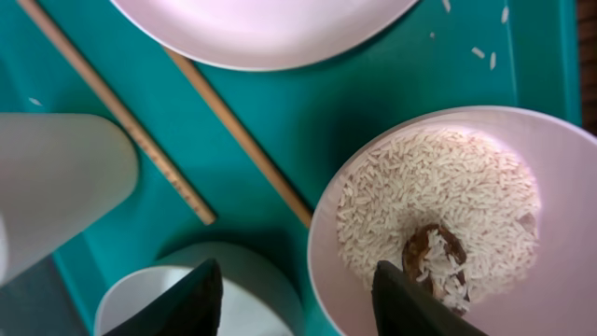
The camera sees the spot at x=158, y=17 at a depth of 149 mm.
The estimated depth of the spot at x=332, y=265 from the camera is 144 mm.
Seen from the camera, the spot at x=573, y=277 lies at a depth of 130 mm.
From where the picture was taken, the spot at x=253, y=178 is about 175 mm away.
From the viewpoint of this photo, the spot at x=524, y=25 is 129 mm away.
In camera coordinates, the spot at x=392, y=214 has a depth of 150 mm.
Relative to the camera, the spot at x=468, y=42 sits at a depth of 137 mm.
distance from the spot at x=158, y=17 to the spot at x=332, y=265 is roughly 149 mm
